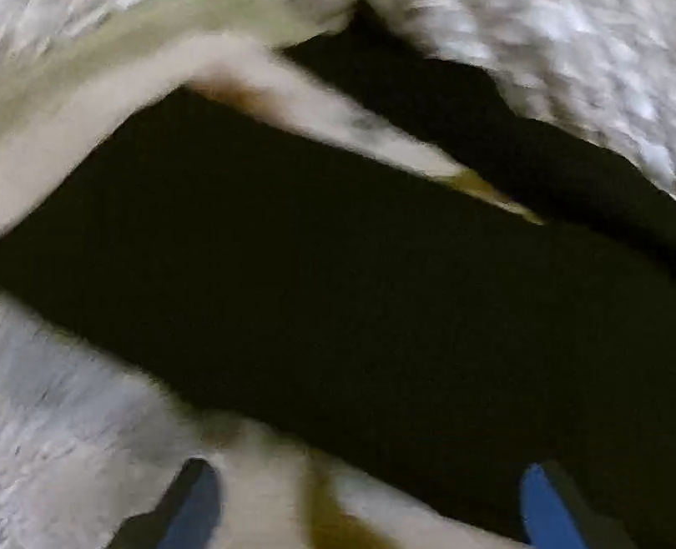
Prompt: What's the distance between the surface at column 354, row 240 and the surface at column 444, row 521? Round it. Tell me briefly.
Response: Around 11 centimetres.

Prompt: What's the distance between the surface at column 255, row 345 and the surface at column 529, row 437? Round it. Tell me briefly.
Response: Around 9 centimetres.

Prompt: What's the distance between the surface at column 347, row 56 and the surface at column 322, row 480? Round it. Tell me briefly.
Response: Around 30 centimetres.

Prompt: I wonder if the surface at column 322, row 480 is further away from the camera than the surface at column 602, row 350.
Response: no

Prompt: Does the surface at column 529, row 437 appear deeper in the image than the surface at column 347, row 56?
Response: no

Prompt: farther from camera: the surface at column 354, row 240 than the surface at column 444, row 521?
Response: yes

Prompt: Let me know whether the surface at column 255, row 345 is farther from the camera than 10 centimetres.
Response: yes

